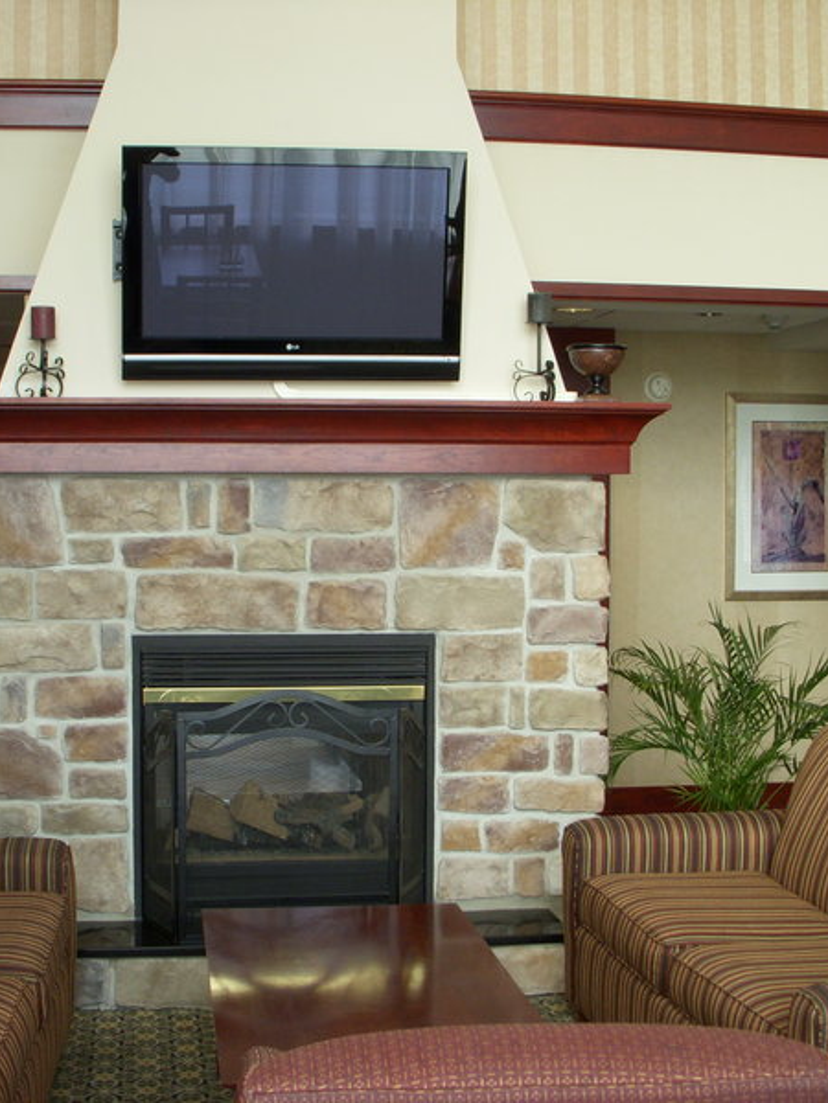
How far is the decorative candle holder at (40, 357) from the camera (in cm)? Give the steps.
Endpoints: (46, 304), (37, 397)
Actual span ≈ 30.0 cm
Apparent span = sqrt((46 - 37)^2 + (397 - 304)^2) = 93 px
Focal length ≈ 1610 px
Distance = focal length * actual span / apparent span = 1610 * 30.0 / 93 = 519.4 cm
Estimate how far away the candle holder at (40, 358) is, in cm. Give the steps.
Endpoints: (46, 304), (38, 398)
Actual span ≈ 30.0 cm
Apparent span = sqrt((46 - 38)^2 + (398 - 304)^2) = 94 px
Distance = focal length * actual span / apparent span = 1610 * 30.0 / 94 = 513.8 cm
